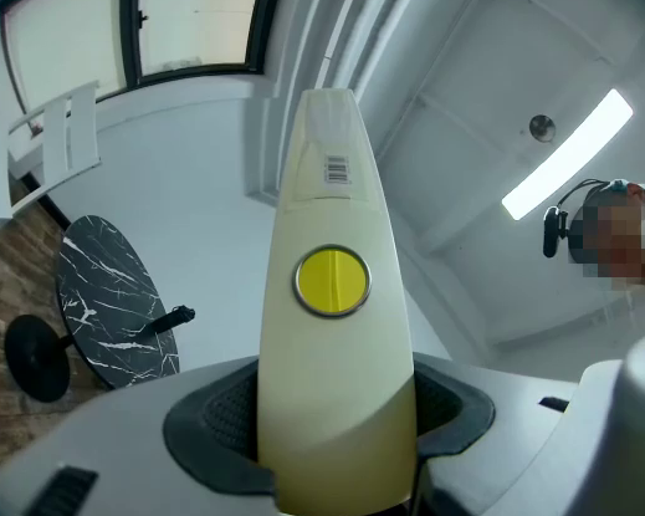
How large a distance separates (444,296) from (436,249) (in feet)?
2.009

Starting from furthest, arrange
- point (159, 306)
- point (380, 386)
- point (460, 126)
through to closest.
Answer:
point (460, 126) > point (159, 306) > point (380, 386)

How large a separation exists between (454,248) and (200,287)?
275.2 cm

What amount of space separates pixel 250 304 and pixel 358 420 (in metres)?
1.383

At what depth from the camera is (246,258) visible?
1.494 meters

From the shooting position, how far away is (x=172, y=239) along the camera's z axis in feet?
4.385

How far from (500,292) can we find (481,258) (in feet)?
1.677

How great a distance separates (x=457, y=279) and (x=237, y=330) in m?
2.634

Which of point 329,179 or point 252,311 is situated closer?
point 329,179

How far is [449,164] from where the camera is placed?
1.735m

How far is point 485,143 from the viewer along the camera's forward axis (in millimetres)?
1323

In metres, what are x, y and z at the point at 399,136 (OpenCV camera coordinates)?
(0.933, -1.521, 2.009)

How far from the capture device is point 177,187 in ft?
4.147

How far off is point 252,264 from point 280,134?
3.750ft

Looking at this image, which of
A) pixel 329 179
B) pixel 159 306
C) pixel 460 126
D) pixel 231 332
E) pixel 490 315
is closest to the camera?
pixel 329 179

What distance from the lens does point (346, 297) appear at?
0.312 ft

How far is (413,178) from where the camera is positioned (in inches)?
84.78

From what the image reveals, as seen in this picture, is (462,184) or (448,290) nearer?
(462,184)

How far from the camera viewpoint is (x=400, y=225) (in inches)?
96.34

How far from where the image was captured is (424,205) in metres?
2.199

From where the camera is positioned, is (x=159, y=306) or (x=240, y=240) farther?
(x=240, y=240)

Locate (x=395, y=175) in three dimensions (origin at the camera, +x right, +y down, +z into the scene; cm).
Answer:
(97.2, -111.3, 232.3)

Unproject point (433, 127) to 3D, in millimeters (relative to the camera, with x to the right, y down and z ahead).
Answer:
(1206, -1472, 1675)
